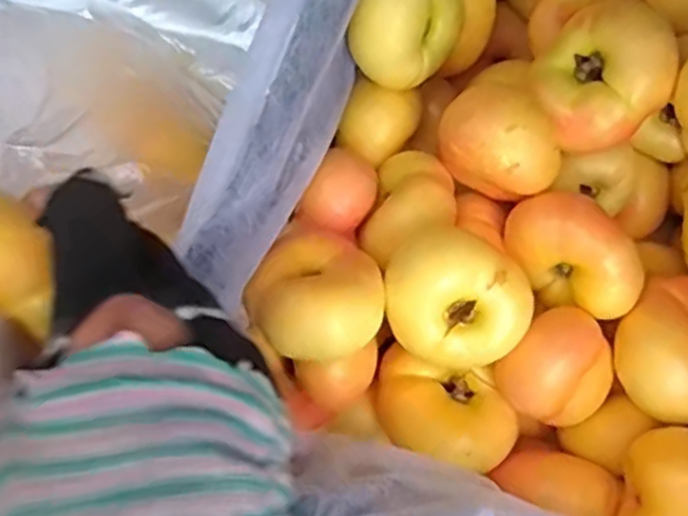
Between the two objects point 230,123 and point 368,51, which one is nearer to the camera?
point 230,123

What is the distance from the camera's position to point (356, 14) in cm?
36.4

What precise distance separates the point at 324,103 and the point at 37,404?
23.2cm

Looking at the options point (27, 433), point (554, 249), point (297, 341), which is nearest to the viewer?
point (27, 433)

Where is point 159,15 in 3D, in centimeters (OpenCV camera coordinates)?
(-13.7, -18.0, 56.1)

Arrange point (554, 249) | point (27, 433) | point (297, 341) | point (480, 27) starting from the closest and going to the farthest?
point (27, 433), point (297, 341), point (554, 249), point (480, 27)

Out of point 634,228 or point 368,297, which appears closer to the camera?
point 368,297

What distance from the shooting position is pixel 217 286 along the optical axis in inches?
12.68

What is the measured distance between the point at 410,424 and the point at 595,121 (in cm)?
17.8

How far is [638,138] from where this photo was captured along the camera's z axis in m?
0.416

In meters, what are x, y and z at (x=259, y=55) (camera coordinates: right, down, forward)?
(-0.038, -0.093, 0.344)

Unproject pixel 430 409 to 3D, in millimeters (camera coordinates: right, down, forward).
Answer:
(44, 77, 384)

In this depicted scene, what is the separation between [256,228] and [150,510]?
17.9 cm

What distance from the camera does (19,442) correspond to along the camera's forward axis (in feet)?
0.621

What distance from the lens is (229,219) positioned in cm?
32.9

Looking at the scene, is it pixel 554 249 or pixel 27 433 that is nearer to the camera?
pixel 27 433

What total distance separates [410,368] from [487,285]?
0.075 m

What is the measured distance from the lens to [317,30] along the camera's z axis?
0.340 metres

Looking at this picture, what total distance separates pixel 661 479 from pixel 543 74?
20.7cm

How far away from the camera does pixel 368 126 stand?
16.36 inches

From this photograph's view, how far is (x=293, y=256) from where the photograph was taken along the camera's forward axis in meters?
0.348

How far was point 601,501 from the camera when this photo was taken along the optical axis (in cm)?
38.1

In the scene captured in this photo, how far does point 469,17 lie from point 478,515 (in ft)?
0.878
